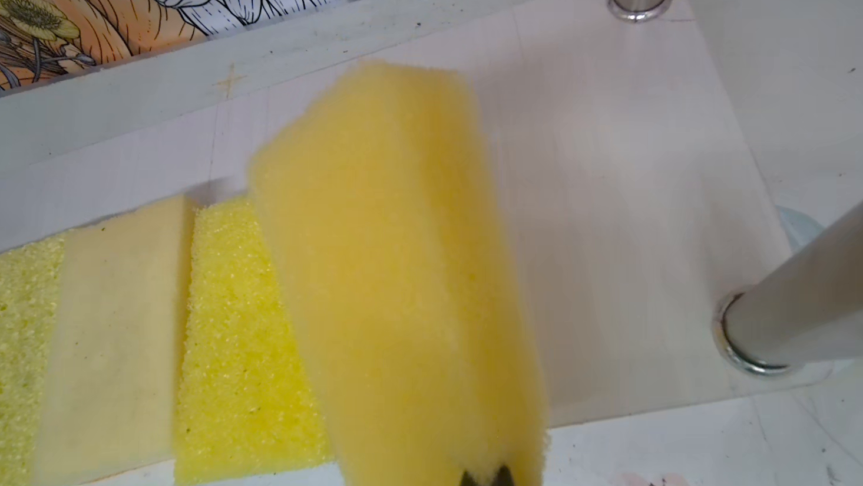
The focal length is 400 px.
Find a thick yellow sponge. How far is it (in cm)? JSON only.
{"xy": [247, 426], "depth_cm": 15.8}
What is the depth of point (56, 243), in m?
0.216
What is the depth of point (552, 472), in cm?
20.8
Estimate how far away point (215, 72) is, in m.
0.350
